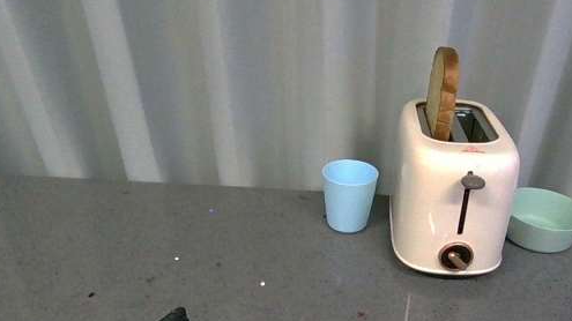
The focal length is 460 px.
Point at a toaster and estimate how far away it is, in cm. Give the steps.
Position in the image: (455, 184)
Endpoints: (396, 181), (513, 194)
Span in pixels = sqrt((513 - 396)**2 + (194 - 181)**2) = 118 px
True span ~ 13.4 cm
Distance from the camera = focal length * true span / span in pixels = 460 * 13.4 / 118 = 52.2 cm
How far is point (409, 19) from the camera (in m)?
0.631
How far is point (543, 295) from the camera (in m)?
0.555
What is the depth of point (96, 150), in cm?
76.8
